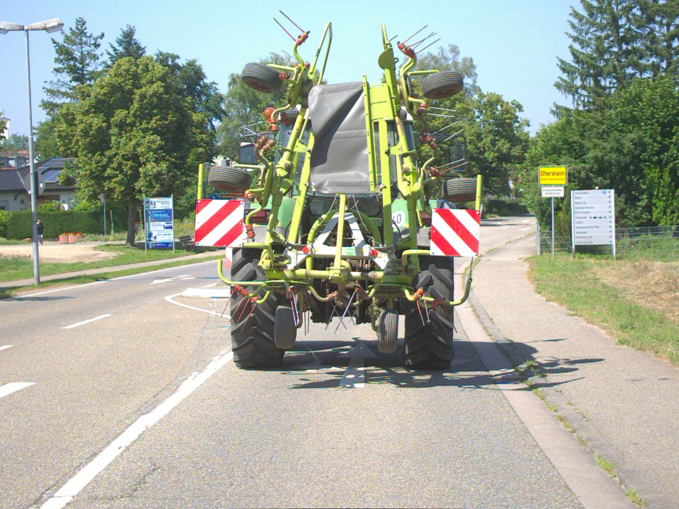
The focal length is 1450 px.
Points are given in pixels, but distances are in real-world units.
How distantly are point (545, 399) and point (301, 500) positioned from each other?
511cm

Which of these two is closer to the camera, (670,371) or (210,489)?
(210,489)

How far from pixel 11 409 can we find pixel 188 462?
10.2ft

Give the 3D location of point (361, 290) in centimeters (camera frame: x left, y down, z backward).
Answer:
(-23, 36, -1481)

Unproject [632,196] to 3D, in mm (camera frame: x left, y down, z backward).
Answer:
(-10801, -2133, -53663)

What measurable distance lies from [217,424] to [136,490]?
2.78 m

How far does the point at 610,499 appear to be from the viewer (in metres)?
8.27

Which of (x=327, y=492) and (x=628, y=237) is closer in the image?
(x=327, y=492)

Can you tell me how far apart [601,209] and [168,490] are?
40.2 metres

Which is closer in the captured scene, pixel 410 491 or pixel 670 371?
pixel 410 491

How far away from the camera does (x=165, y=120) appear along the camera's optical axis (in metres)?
72.4

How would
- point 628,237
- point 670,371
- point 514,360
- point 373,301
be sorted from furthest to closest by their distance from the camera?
point 628,237
point 514,360
point 670,371
point 373,301

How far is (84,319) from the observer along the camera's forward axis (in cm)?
2320

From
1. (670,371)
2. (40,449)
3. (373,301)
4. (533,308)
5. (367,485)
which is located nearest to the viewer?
(367,485)

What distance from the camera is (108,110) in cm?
7296

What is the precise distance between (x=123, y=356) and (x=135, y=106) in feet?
190

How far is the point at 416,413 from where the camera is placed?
11976mm

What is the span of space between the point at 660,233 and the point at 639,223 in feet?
2.90

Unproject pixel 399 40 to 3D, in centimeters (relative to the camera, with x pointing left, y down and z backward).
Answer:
(-55, -196, -1339)

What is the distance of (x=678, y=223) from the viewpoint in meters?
53.1

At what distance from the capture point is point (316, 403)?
1254 centimetres

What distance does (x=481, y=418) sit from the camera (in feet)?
38.5

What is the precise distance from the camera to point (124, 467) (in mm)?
9262
